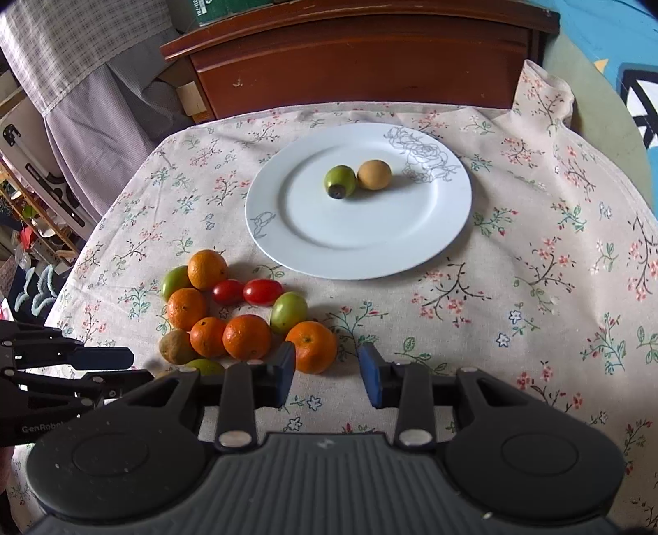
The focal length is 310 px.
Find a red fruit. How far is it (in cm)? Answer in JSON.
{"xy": [261, 292], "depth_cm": 21.8}
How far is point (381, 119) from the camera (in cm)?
33.6
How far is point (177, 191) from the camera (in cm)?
34.7
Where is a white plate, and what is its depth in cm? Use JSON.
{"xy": [369, 235], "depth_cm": 24.1}
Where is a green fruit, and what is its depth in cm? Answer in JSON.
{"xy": [288, 311], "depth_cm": 19.6}
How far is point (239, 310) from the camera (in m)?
0.23
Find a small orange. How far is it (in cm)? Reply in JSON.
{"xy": [247, 337], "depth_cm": 18.7}
